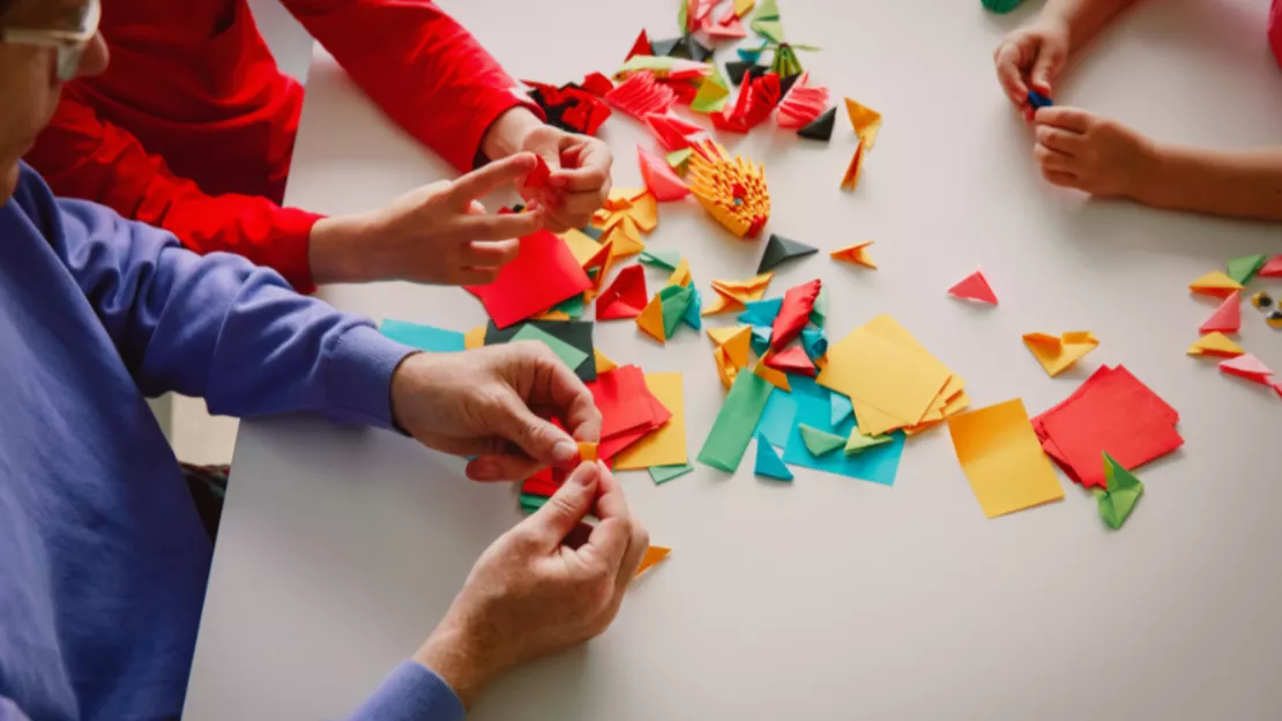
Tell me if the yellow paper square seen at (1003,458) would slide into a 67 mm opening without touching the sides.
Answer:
no
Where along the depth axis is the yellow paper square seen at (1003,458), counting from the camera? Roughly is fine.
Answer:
Around 1017 mm.
